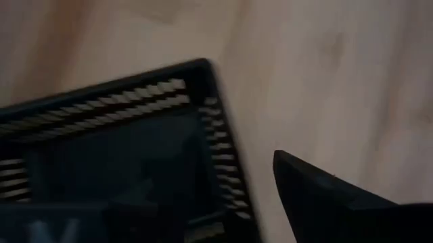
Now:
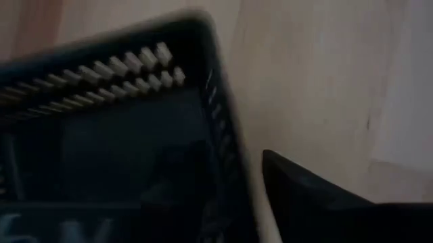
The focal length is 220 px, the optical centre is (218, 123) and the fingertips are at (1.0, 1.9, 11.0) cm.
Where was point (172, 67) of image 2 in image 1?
[177, 94]
